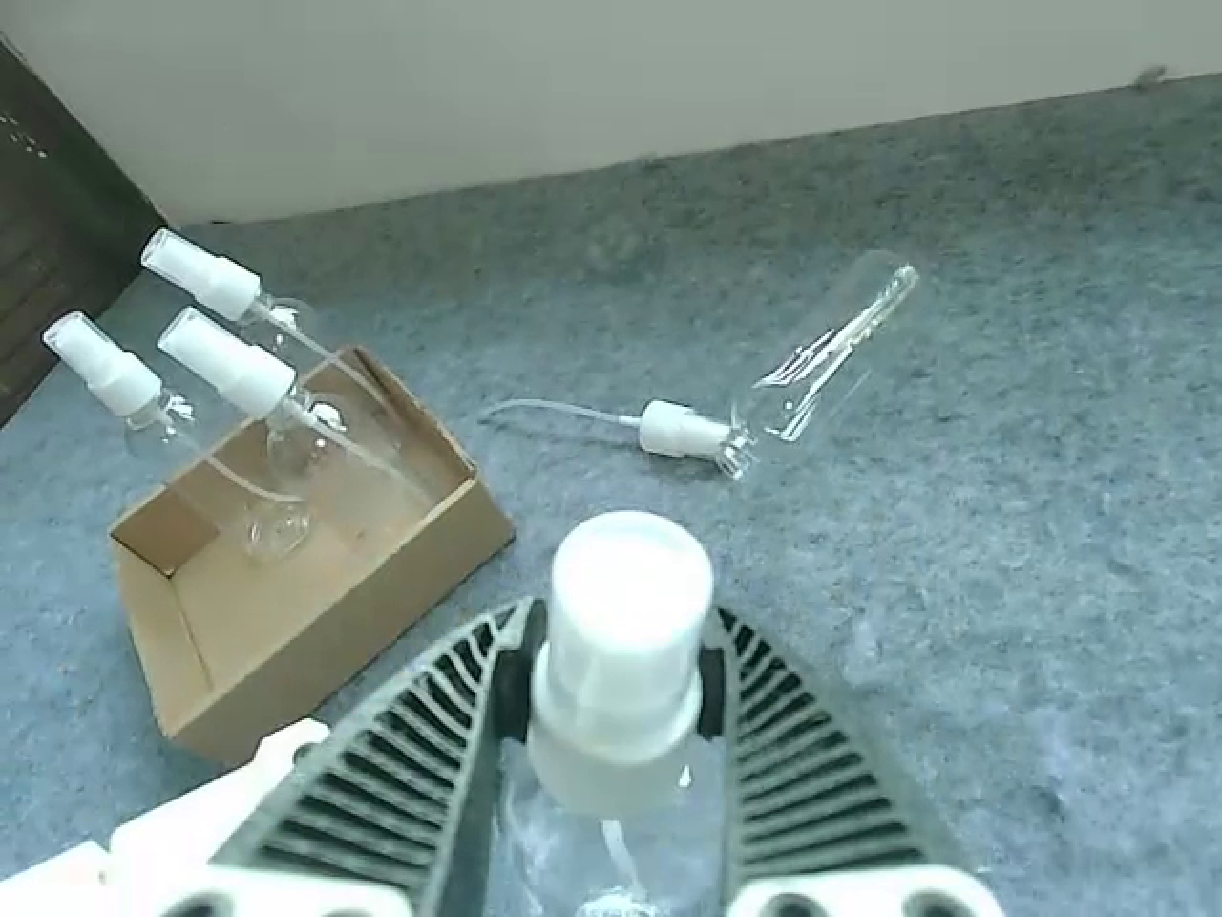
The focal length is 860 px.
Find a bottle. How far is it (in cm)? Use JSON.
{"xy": [270, 524], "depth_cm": 43.9}
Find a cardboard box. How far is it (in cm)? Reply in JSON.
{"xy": [287, 648], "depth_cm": 33.3}
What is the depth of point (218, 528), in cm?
43.9
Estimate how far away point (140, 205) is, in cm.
70.3
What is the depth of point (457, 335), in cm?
49.1
